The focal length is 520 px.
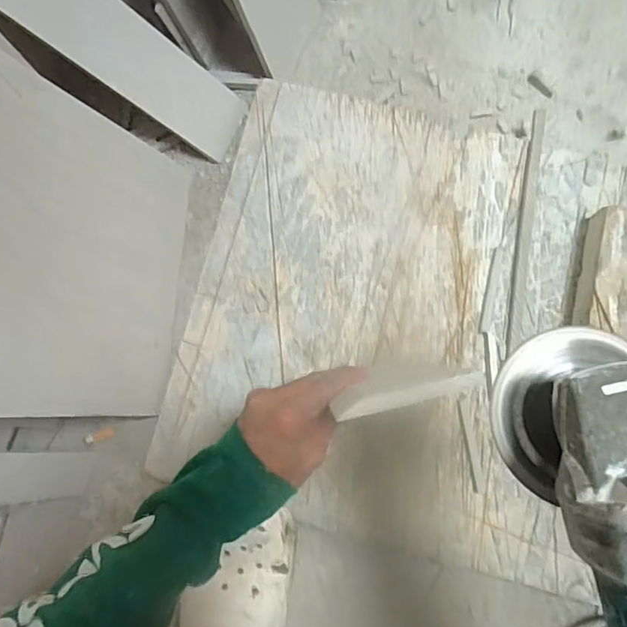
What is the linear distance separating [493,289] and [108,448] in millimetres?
474

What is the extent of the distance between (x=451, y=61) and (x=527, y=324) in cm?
35.7

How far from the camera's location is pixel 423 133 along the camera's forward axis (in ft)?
2.019

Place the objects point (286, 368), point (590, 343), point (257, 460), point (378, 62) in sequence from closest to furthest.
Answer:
point (590, 343)
point (257, 460)
point (286, 368)
point (378, 62)

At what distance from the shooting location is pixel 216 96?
24.64 inches

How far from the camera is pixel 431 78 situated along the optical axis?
66.3cm

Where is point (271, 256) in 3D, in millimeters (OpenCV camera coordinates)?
(-49, -67, 605)

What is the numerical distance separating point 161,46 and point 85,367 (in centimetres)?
37.0

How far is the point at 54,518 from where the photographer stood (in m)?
0.587

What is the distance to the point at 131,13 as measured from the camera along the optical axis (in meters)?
0.556

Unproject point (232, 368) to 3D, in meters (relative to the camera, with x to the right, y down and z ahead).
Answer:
(-0.092, 0.061, 0.590)

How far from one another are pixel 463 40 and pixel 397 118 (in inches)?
6.68

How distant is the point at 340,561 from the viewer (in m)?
0.580

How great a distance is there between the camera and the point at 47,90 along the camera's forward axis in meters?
0.460

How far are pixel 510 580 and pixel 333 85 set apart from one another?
618 millimetres

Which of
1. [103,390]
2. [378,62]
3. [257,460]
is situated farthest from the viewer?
[378,62]

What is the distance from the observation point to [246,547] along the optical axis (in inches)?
20.94

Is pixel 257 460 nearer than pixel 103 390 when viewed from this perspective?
Yes

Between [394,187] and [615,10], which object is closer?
[394,187]

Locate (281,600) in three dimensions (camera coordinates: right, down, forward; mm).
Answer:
(-33, 289, 539)

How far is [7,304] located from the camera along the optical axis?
43.7 centimetres

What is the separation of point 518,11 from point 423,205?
329 mm

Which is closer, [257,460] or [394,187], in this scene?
[257,460]
